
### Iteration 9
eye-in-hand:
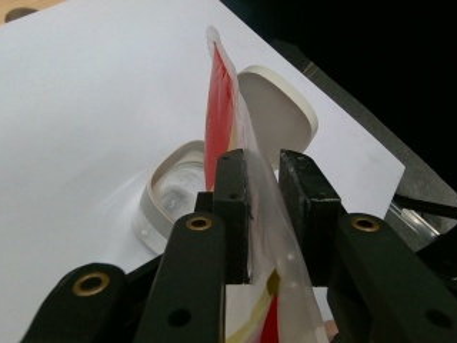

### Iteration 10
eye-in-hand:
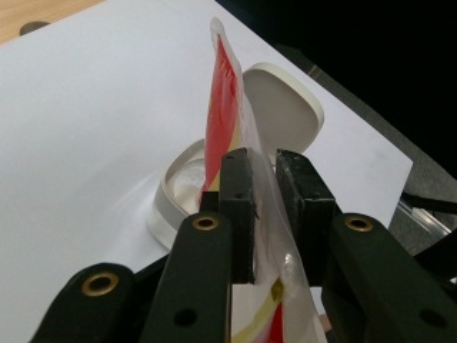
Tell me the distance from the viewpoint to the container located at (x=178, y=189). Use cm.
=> 24 cm
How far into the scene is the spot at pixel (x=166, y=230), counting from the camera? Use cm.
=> 31 cm
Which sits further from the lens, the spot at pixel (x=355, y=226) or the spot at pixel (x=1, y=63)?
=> the spot at pixel (x=1, y=63)
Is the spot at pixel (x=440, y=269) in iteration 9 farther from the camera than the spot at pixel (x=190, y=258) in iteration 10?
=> yep
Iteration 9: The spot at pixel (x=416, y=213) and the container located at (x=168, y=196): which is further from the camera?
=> the spot at pixel (x=416, y=213)
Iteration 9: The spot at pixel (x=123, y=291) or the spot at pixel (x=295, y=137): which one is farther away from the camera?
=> the spot at pixel (x=295, y=137)
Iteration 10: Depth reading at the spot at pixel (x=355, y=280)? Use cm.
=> 6 cm
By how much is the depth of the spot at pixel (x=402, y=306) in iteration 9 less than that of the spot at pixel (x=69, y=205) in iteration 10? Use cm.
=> 25 cm
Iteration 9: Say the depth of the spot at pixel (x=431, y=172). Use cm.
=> 155 cm
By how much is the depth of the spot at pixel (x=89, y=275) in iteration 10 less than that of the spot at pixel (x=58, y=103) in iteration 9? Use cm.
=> 27 cm
